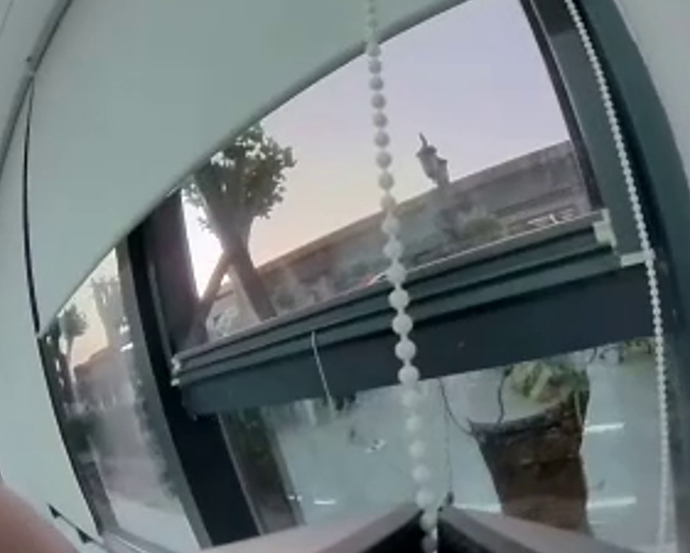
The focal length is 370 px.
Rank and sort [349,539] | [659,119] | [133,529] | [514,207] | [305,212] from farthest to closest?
[133,529]
[305,212]
[514,207]
[659,119]
[349,539]

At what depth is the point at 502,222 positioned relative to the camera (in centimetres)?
40.3

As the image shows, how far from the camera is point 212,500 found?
0.724 meters

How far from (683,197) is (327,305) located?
42.3 centimetres

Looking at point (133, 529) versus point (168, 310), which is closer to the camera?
point (168, 310)

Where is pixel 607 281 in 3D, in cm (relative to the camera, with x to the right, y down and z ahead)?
(25.0, -0.1, 30.0)

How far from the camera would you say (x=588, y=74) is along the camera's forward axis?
29.6 cm

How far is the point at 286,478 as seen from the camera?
0.710 metres

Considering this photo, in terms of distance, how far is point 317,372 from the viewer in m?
0.517

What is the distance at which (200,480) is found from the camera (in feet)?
2.366

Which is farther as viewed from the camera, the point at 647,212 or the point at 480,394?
the point at 480,394

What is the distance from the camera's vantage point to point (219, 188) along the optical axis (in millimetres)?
731

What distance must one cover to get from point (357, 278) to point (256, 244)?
0.228m

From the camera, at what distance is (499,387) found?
0.431 metres

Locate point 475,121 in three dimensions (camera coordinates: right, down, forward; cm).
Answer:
(15.2, -19.5, 42.8)

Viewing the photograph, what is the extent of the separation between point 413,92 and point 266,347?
0.423 m

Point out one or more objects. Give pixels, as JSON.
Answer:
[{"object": "roller blind", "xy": [234, 25]}, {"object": "window", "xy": [379, 347]}]

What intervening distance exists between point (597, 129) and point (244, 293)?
0.604 metres
